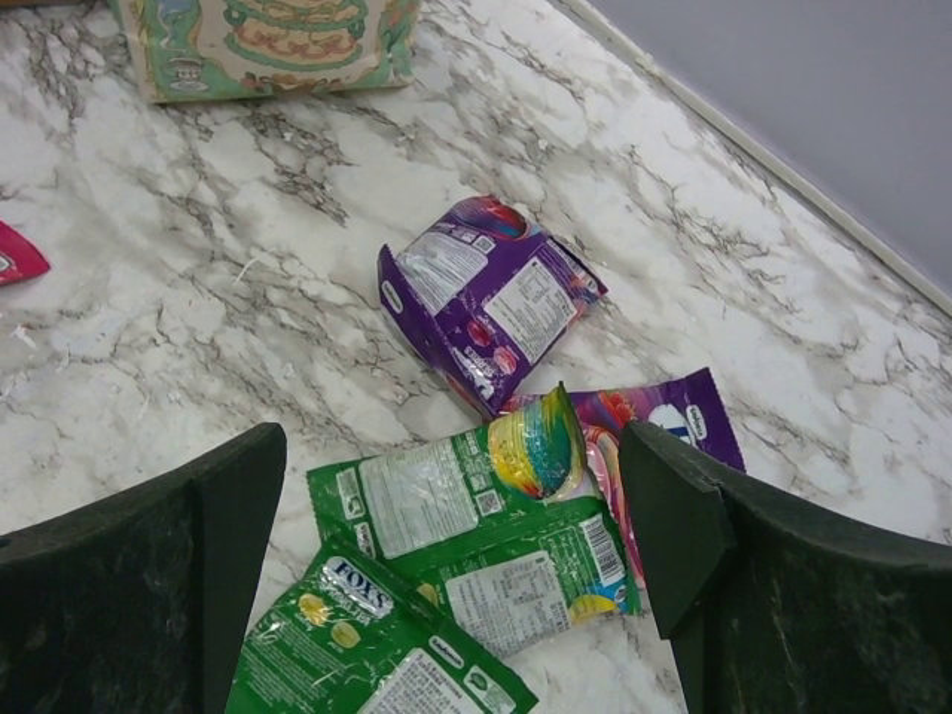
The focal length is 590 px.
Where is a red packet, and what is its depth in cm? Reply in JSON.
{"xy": [21, 261], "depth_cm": 36.2}
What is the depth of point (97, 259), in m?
0.377
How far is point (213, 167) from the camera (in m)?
0.421
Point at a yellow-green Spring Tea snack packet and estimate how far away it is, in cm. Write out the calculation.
Location: (491, 516)
Opposite edges: (438, 441), (511, 654)
Size in pixels = √((511 - 438)² + (654 - 441)²) = 225 px
Physical size ≈ 12.0 cm
Depth = focal length · physical size / size in pixels = 590 · 12.0 / 225 = 31.5 cm
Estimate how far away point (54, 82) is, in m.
0.424
